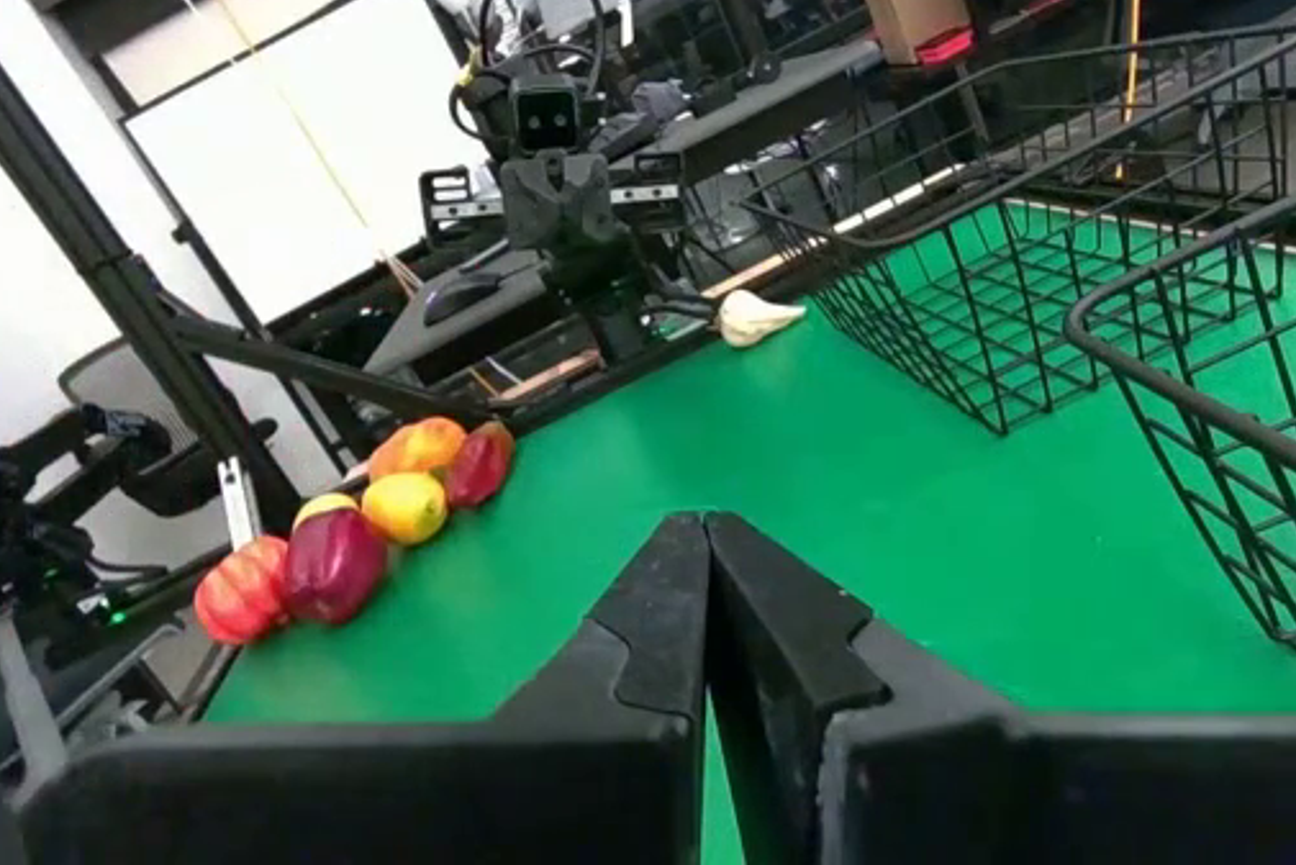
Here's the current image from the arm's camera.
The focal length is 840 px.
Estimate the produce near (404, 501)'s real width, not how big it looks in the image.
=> Approx. 6.6 cm.
